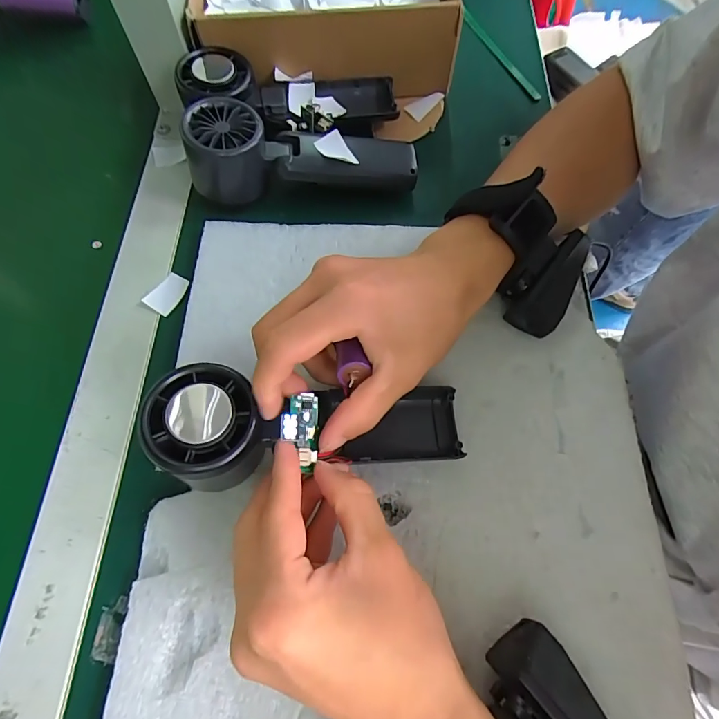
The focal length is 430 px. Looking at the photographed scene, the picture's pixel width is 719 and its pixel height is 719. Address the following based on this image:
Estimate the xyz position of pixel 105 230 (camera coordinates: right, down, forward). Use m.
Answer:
(-0.297, -0.151, 0.509)

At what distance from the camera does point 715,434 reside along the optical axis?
0.24 metres

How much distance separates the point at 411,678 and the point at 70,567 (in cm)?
19.6

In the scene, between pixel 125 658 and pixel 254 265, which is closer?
pixel 125 658

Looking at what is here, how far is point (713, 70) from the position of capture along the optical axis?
22.8 cm

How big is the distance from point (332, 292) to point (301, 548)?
10.6cm

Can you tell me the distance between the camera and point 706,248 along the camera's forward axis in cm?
28.3

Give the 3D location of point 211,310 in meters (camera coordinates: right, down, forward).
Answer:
(-0.097, -0.032, 0.286)

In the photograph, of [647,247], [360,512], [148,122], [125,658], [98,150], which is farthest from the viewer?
[647,247]

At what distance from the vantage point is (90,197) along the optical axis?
1.570 feet

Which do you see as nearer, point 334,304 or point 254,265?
point 334,304

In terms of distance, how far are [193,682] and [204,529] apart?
69 millimetres

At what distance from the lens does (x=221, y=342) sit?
0.28 m

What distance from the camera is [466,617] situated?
0.22 meters

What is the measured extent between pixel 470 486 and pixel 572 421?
0.07 meters

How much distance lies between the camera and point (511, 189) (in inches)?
9.54

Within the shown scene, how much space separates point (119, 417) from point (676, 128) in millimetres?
381

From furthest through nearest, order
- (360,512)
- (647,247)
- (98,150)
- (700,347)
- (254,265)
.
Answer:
(647,247)
(98,150)
(254,265)
(700,347)
(360,512)

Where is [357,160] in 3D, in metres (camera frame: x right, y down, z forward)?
(-0.001, -0.144, 0.313)

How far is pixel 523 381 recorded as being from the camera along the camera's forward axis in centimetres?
27.3

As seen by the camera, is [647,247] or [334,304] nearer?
[334,304]

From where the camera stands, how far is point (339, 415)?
0.696 ft

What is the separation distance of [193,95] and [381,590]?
0.33m
